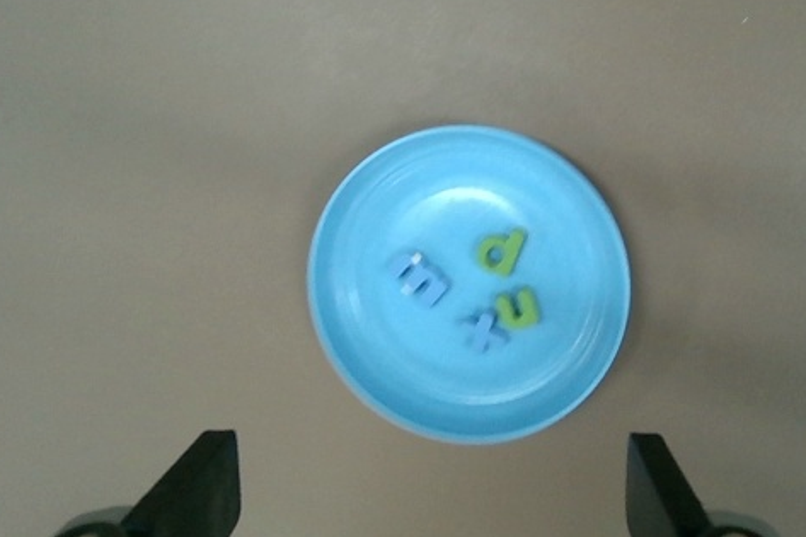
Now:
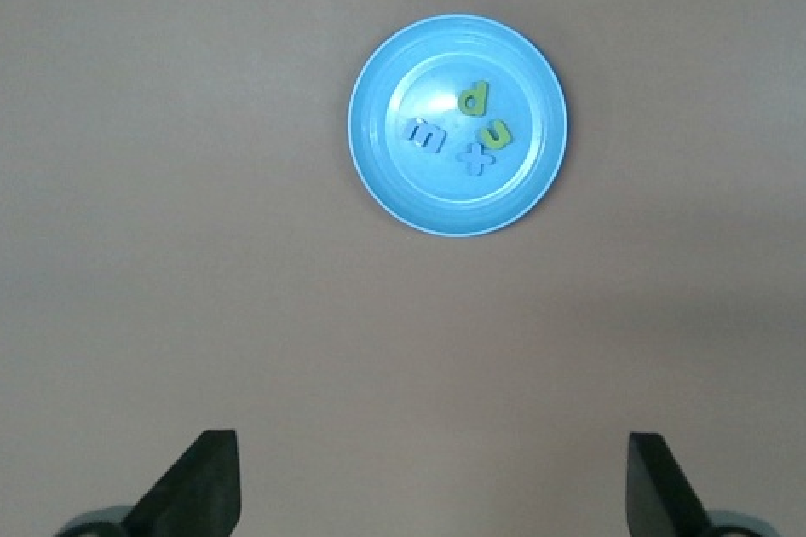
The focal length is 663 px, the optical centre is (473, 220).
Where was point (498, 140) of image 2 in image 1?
[521, 317]
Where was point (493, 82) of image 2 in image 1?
[533, 234]
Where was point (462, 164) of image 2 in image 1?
[463, 334]
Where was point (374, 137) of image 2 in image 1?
[347, 268]
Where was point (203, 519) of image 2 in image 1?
on the gripper
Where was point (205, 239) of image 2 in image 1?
[104, 336]
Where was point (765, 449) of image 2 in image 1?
out of view
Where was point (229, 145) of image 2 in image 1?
[155, 224]
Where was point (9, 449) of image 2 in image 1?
out of view
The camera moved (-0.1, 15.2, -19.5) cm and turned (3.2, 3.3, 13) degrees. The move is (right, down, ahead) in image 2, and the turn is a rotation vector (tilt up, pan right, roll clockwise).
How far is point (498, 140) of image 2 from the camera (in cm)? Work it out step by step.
Same point in image 1: (521, 317)
Lens distortion: small
With the camera's turn undone = (521, 317) rotated by (-3.2, -3.3, -13) degrees = (508, 345)
Parallax in y = 345 - 140 = 205 px
Pixels from centre = 345 - 220 = 125 px
Depth = (focal length * move down - pixels from centre * move ahead) / parallax = (663 * 15.2 - 125 * (-19.5)) / 205 = (10077.6 - (-2437.5)) / 205 = 12515.1 / 205 = 61.0 cm
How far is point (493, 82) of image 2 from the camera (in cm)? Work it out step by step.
Same point in image 1: (533, 234)
Lens distortion: small
With the camera's turn undone = (533, 234) rotated by (-3.2, -3.3, -13) degrees = (501, 261)
Parallax in y = 261 - 82 = 179 px
Pixels from centre = 261 - 220 = 41 px
Depth = (focal length * move down - pixels from centre * move ahead) / parallax = (663 * 15.2 - 41 * (-19.5)) / 179 = (10077.6 - (-799.5)) / 179 = 10877.1 / 179 = 60.8 cm
